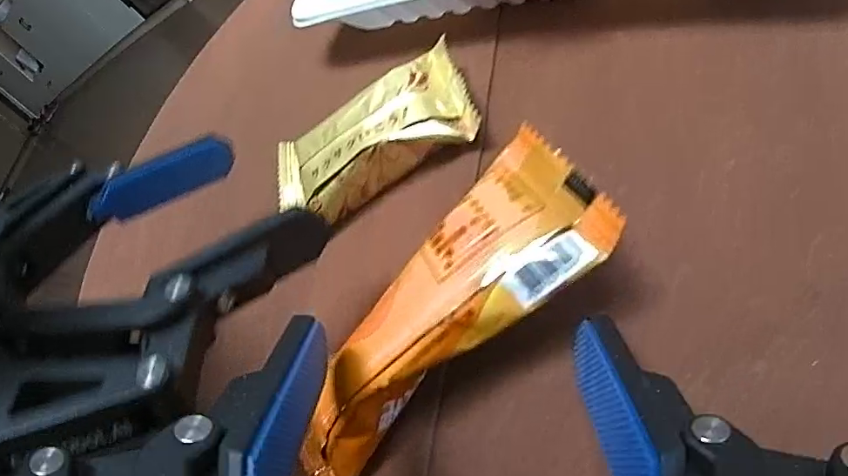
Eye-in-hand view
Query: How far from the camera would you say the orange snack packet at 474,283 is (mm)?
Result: around 125 mm
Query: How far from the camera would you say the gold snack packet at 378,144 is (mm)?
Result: around 184 mm
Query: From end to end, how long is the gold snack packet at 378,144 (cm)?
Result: around 9 cm
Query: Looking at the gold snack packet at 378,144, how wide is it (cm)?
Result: around 4 cm
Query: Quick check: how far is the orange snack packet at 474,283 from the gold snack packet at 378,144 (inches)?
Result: around 3 in
